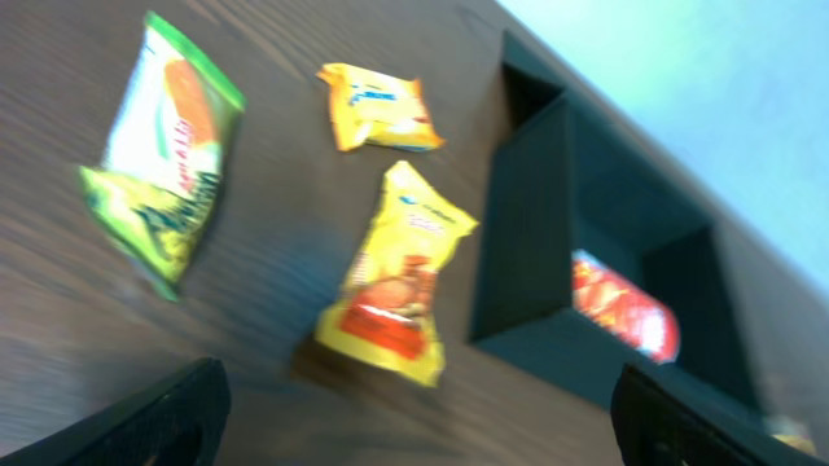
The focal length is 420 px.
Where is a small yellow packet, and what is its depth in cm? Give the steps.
Location: (376, 102)
Edge pixels: (380, 74), (380, 144)
Span in pixels = 144 − 74 = 70 px
True span ≈ 4.9 cm
Distance = focal length × true span / span in pixels = 420 × 4.9 / 70 = 29.4 cm
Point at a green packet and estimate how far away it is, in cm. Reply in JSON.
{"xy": [150, 188], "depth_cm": 16.5}
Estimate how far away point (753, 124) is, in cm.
62.8
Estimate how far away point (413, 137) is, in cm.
29.1
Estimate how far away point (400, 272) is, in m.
0.219
